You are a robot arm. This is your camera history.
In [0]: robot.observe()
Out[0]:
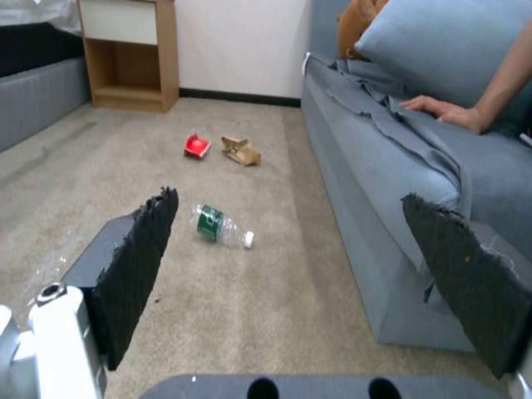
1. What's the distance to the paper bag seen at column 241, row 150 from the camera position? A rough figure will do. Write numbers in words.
one thousand one hundred seventeen millimetres
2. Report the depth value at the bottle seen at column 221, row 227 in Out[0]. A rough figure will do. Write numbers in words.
seven hundred twenty-two millimetres
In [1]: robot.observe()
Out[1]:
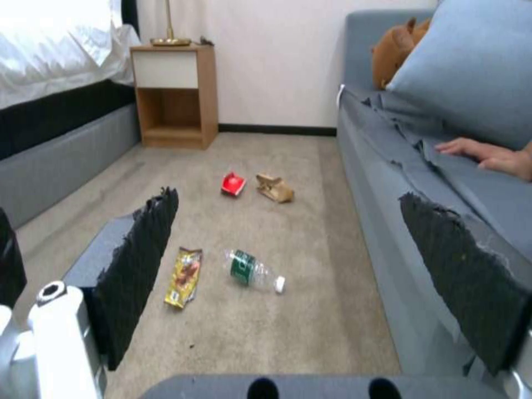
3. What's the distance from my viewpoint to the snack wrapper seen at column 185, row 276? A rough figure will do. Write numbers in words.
seven hundred eighty millimetres
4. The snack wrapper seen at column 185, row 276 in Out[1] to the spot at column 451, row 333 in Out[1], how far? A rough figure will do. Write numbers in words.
six hundred thirty-six millimetres
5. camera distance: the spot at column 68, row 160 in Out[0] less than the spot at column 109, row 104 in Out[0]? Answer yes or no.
yes
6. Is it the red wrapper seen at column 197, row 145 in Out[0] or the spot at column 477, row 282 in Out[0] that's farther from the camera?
the red wrapper seen at column 197, row 145 in Out[0]
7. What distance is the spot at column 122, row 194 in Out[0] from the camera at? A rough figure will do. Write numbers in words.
eight hundred seventy-eight millimetres
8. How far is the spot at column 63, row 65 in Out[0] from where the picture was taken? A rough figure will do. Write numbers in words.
one thousand three hundred twenty-six millimetres
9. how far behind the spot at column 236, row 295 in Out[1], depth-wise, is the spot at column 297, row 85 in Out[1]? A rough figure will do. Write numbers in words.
one thousand nineteen millimetres
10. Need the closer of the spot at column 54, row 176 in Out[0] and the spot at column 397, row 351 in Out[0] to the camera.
the spot at column 397, row 351 in Out[0]
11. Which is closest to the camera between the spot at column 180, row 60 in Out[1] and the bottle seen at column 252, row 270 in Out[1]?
the bottle seen at column 252, row 270 in Out[1]
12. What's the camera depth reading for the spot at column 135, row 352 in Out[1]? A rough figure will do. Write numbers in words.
six hundred nine millimetres
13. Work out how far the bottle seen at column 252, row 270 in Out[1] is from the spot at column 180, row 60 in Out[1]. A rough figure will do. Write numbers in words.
one thousand one hundred seventeen millimetres
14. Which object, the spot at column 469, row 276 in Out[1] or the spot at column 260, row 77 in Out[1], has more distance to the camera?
the spot at column 260, row 77 in Out[1]
